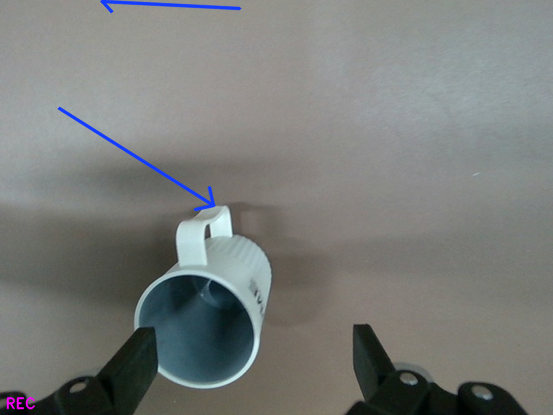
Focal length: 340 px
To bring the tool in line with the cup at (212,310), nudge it left.
